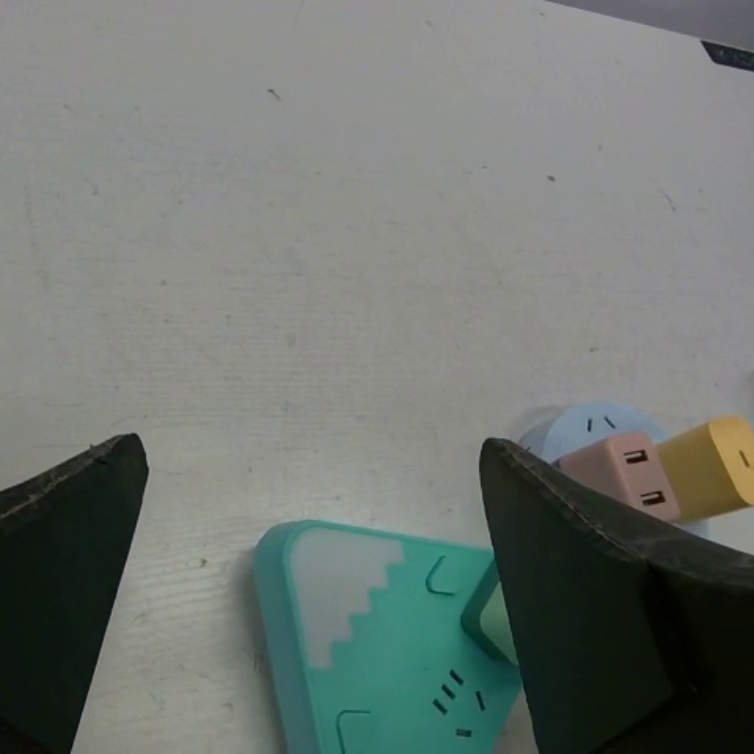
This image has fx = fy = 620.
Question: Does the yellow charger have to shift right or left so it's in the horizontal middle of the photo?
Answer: left

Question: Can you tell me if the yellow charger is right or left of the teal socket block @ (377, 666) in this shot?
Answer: right

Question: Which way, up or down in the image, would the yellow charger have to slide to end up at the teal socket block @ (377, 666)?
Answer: down

